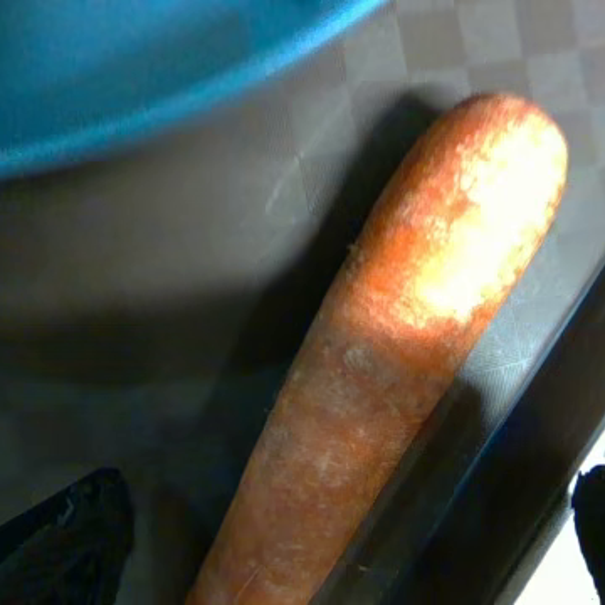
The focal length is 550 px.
1. How far off is the carrot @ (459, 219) from the fingertips in each gripper direction in cm?
right 1.8 cm, up 4.6 cm, forward 1.2 cm
